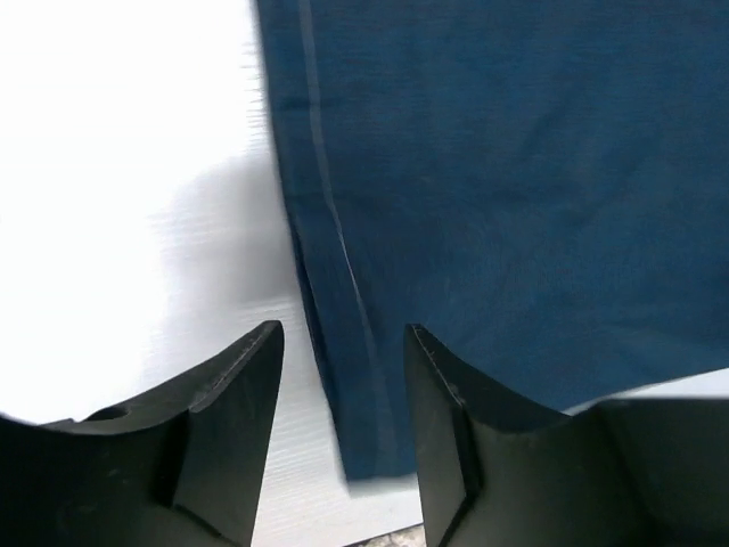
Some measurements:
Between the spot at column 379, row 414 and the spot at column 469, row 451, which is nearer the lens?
Looks like the spot at column 469, row 451.
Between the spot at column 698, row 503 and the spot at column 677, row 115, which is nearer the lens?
Looks like the spot at column 698, row 503.
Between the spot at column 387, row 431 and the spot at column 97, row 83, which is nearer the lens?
Looks like the spot at column 97, row 83.
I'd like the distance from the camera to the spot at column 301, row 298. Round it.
Estimated at 0.22 m.
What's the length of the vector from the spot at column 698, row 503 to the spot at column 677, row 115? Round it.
About 0.30 m apart.
